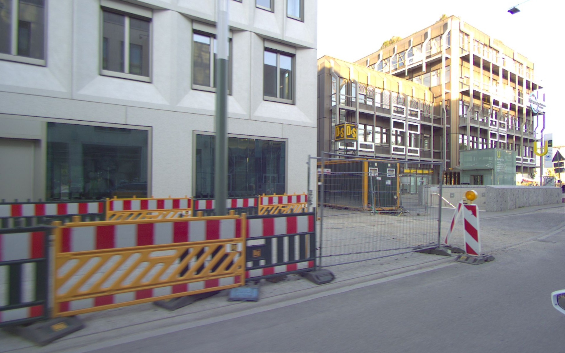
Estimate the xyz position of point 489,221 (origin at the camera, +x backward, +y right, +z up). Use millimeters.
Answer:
(-11834, 8356, -1668)

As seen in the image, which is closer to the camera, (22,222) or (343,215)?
(22,222)

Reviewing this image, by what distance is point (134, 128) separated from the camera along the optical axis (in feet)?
27.4

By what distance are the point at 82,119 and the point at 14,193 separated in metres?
2.39

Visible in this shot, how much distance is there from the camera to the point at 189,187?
916 centimetres

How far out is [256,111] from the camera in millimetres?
10361

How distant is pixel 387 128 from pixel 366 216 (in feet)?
67.1

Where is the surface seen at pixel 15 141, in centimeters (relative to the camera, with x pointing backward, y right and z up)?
(-738, -686, 92)

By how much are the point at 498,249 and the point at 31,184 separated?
11909 mm

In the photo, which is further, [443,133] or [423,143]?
[423,143]

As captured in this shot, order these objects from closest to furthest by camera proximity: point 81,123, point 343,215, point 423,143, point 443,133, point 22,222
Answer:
point 22,222
point 81,123
point 343,215
point 443,133
point 423,143

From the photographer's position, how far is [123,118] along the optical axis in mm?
8293

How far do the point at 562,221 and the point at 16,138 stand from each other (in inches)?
737

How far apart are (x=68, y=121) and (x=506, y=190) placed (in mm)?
20526

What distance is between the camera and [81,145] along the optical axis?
25.7 feet

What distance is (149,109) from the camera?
339 inches

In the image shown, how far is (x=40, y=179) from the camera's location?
7.42 m

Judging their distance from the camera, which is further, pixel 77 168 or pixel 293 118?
pixel 293 118

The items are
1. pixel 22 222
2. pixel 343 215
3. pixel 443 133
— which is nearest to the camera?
pixel 22 222

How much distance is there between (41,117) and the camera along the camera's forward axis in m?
7.42

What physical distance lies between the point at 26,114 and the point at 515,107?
55481mm

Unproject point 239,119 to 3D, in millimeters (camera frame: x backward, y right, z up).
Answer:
(-9963, -1550, 1950)

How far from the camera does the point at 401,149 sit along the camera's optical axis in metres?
32.9
